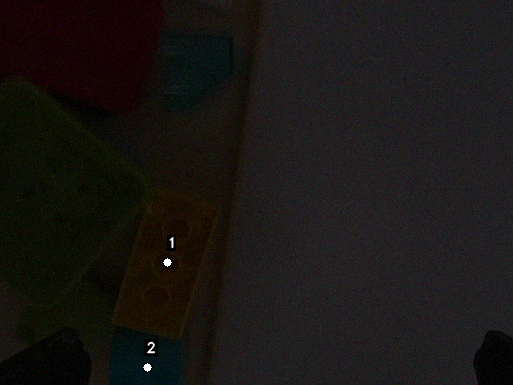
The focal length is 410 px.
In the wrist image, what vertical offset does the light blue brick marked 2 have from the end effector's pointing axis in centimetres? For the arm to point straight at the light blue brick marked 2, its up/down shift in the gripper's own frame is 7.3 cm down.
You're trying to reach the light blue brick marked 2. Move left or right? To grasp the light blue brick marked 2, the jaws have to slide left.
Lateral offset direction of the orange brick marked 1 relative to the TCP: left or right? Measured against the claw, the orange brick marked 1 lies left.
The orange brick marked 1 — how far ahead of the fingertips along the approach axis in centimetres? Along the tool axis, the orange brick marked 1 sits beyond the tool tip by 8.3 cm.
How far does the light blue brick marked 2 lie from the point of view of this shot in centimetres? In this image, the depth of the light blue brick marked 2 is roughly 18.2 cm.
